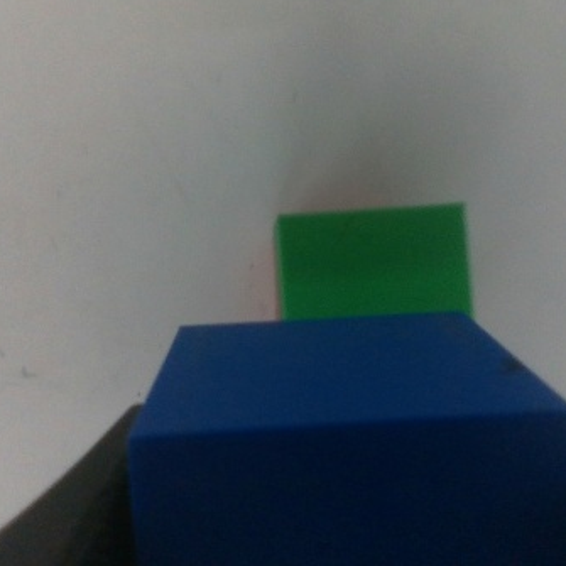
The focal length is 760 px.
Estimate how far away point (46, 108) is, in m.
0.28
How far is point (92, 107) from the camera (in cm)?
28.7
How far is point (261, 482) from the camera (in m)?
0.10
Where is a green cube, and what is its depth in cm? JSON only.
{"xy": [374, 261], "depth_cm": 19.8}
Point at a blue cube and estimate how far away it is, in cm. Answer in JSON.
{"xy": [359, 440], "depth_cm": 9.9}
